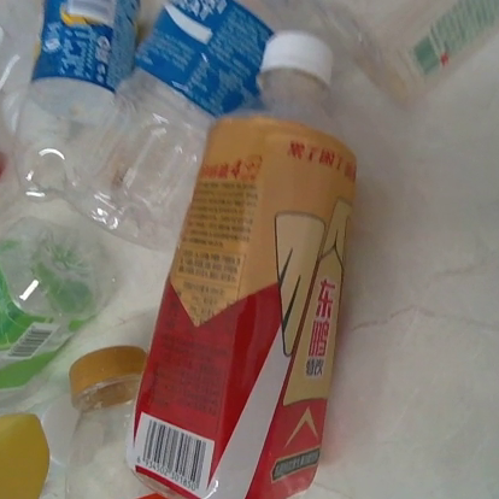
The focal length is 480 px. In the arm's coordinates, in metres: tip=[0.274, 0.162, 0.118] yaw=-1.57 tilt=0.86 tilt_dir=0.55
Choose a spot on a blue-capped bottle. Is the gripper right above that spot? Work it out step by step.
Blue-capped bottle: pixel (87, 47)
Going straight down, the gripper lands at: (424, 404)
Error right in the image ≈ -0.159 m
Error up in the image ≈ 0.193 m
Image right, in the arm's axes = (cos(yaw), sin(yaw)) = (cos(-1.57), sin(-1.57)) = (0.001, -1.000)
Image up, in the arm's axes = (-sin(yaw), cos(yaw)) = (1.000, 0.001)
Move = error right × image right + error up × image up = -0.159 × (0.001, -1.000) + 0.193 × (1.000, 0.001) = (0.193, 0.159) m
Goal = tip + move = (0.274, 0.162) + (0.193, 0.159) = (0.467, 0.321) m
Length of the move = √(0.193² + 0.159²) = 0.250 m
Lined up (within 0.02 m)? 0.250 ≥ 0.02, so no
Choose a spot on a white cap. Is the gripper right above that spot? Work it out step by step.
White cap: pixel (293, 50)
Going straight down, the gripper lands at: (424, 404)
Error right in the image ≈ -0.028 m
Error up in the image ≈ 0.140 m
Image right, in the arm's axes = (cos(yaw), sin(yaw)) = (cos(-1.57), sin(-1.57)) = (0.001, -1.000)
Image up, in the arm's axes = (-sin(yaw), cos(yaw)) = (1.000, 0.001)
Move = error right × image right + error up × image up = -0.028 × (0.001, -1.000) + 0.140 × (1.000, 0.001) = (0.140, 0.028) m
Goal = tip + move = (0.274, 0.162) + (0.140, 0.028) = (0.414, 0.190) m
Length of the move = √(0.140² + 0.028²) = 0.143 m
Lined up (within 0.02 m)? 0.143 ≥ 0.02, so no
